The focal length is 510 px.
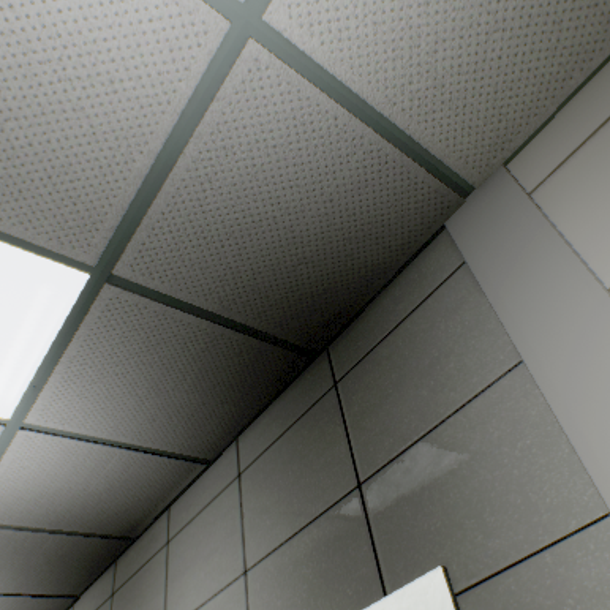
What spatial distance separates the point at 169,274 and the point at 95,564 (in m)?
2.65

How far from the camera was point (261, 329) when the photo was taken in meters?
2.21

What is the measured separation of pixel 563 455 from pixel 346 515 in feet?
2.89

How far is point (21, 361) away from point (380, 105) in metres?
1.70

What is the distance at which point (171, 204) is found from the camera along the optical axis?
5.76ft

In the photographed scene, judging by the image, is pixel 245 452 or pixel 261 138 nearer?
pixel 261 138

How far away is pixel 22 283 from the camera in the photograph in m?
1.89

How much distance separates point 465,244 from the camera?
1.81 m

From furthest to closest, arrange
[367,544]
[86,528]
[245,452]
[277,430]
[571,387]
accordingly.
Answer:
[86,528]
[245,452]
[277,430]
[367,544]
[571,387]

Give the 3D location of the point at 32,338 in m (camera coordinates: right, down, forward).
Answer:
(-1.05, 0.14, 2.07)

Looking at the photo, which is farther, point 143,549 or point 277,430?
point 143,549

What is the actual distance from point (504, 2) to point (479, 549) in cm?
156

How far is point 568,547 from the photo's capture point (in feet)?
3.83

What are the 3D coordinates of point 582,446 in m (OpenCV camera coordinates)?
(0.70, 0.36, 1.20)

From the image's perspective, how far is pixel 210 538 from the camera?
2.61 m

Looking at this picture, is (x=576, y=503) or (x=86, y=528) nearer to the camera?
(x=576, y=503)

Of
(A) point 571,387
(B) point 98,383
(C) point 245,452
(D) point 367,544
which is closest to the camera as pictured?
(A) point 571,387

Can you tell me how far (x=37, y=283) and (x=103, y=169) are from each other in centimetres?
54

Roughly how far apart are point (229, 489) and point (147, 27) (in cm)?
208

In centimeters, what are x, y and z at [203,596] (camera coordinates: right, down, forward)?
(-49, 145, 247)

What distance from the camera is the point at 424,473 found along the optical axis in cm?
162

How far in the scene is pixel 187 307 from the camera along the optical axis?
2.08m

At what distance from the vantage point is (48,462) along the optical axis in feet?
8.64
